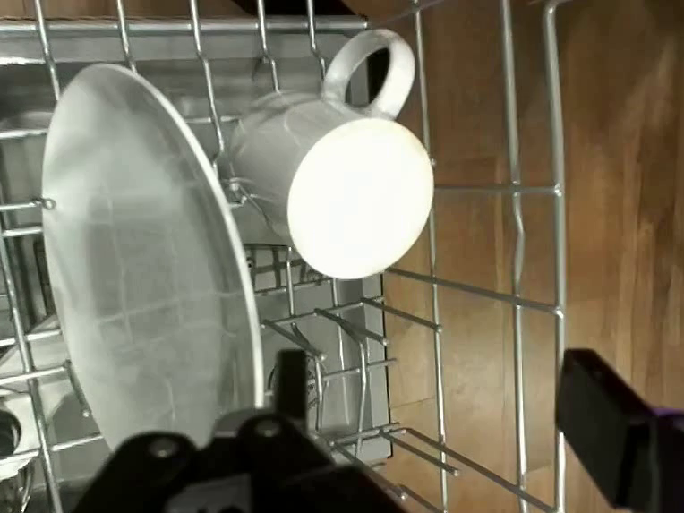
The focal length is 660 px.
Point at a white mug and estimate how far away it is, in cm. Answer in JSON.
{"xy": [329, 166], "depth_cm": 30.5}
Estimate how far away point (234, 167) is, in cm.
37.1
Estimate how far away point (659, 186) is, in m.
1.340
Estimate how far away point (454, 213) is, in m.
1.156
